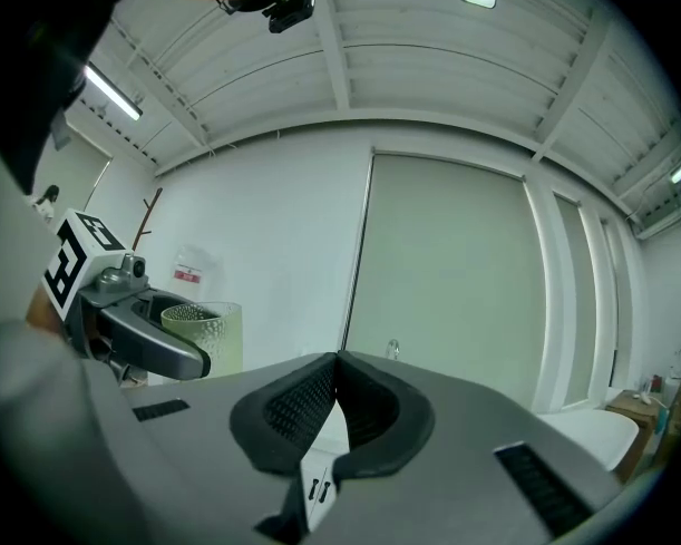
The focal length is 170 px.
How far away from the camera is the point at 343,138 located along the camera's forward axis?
1.278m

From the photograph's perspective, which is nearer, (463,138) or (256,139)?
(463,138)

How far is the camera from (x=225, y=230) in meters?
1.215

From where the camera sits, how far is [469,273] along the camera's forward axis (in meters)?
0.979

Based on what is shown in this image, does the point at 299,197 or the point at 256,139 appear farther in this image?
the point at 256,139

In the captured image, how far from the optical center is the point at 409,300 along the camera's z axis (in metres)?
1.005

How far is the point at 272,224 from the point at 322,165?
63.3cm

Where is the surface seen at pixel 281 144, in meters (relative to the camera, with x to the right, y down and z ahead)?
(-0.603, -1.300, 1.401)

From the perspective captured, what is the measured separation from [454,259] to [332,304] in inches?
34.23

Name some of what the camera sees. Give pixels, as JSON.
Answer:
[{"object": "cup", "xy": [204, 325]}]

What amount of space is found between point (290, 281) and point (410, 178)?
125.1cm

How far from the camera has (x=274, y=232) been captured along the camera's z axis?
1.118 meters

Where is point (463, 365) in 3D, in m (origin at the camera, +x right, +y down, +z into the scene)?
(0.765, 0.586, 0.845)

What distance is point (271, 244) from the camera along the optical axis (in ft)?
3.594

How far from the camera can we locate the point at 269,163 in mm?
1344

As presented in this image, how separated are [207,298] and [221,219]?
692mm

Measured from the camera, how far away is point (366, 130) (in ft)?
4.145

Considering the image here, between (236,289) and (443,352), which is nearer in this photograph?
(443,352)
